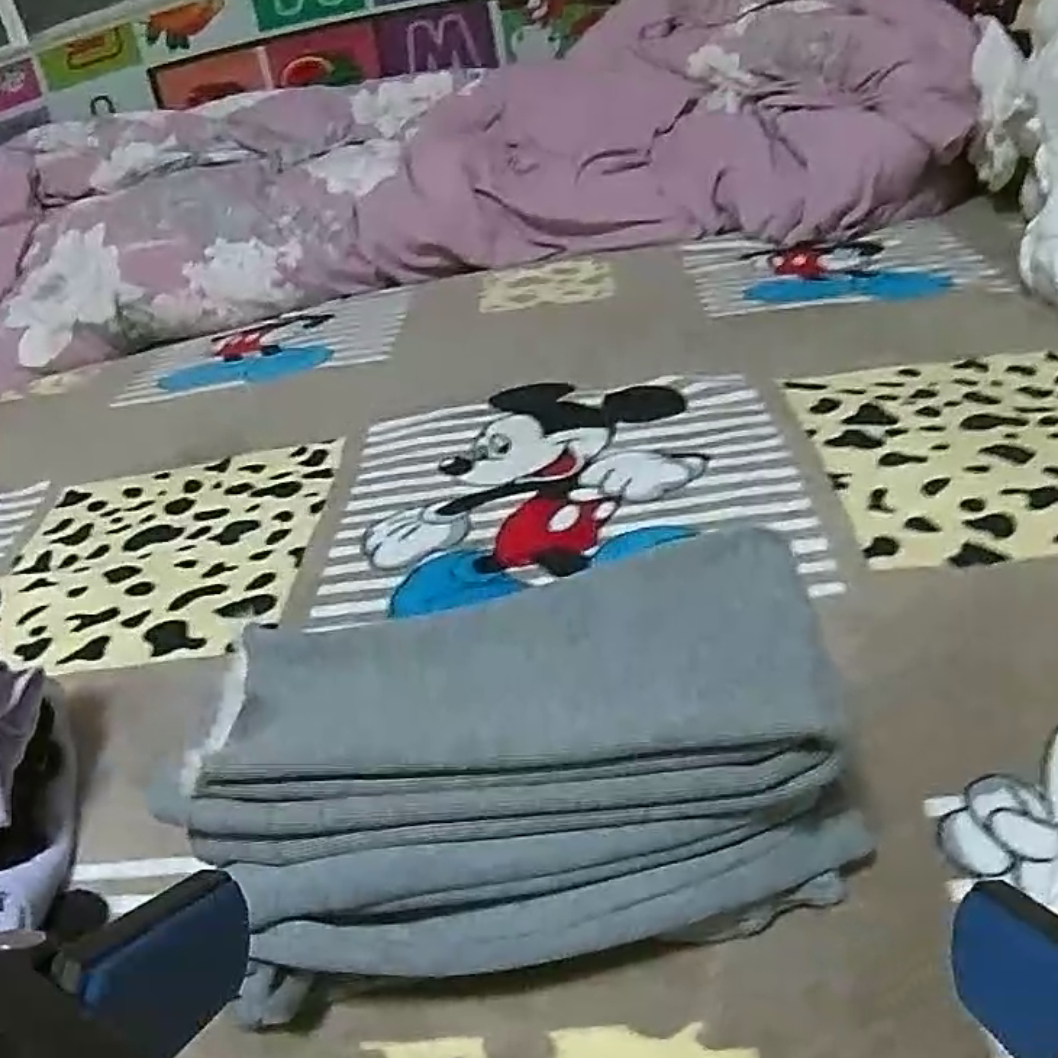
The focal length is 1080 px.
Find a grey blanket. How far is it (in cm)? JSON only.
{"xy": [602, 760], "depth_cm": 35.1}
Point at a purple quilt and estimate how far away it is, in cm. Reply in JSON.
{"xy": [779, 105], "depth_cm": 109.8}
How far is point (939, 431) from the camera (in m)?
0.660
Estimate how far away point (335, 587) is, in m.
0.600
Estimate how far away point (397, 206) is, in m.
1.137
